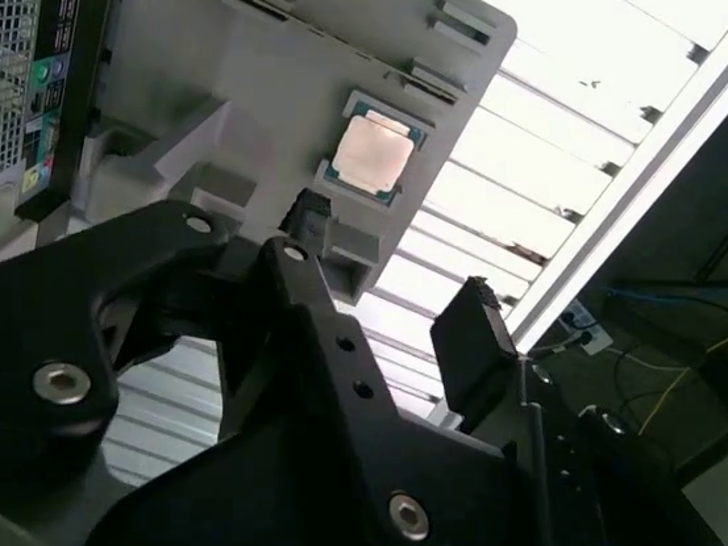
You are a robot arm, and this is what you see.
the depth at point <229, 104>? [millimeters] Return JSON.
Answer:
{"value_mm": 327}
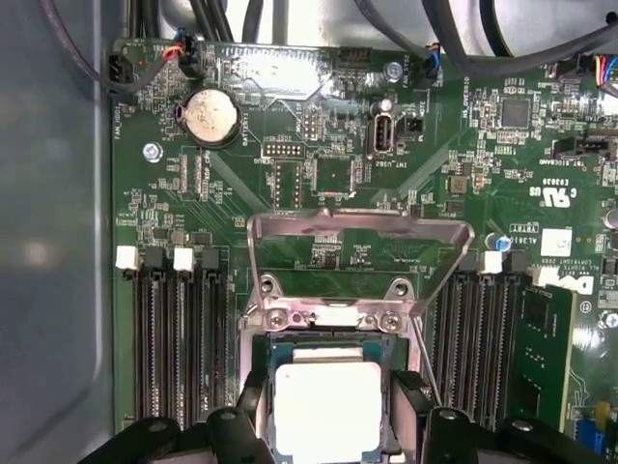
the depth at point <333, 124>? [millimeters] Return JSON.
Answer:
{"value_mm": 156}
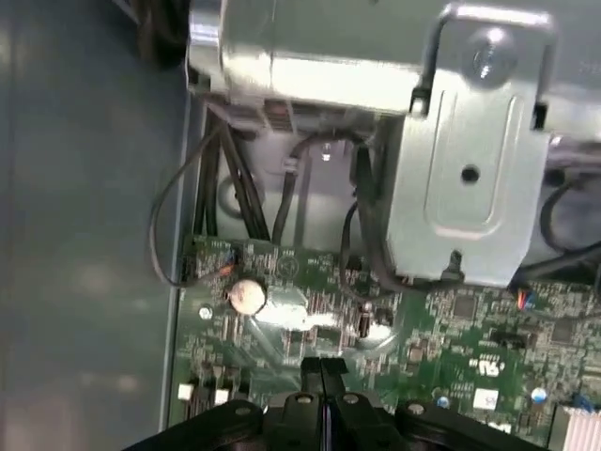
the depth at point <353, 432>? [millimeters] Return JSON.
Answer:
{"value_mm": 96}
